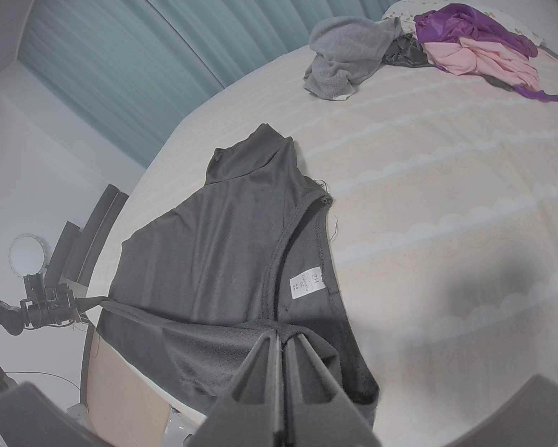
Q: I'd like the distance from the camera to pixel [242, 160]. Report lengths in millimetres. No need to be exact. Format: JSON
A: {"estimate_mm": 311}
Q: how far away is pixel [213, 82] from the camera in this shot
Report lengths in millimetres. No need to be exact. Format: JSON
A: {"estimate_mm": 1279}
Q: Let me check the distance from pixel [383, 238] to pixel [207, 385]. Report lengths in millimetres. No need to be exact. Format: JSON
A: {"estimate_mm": 208}
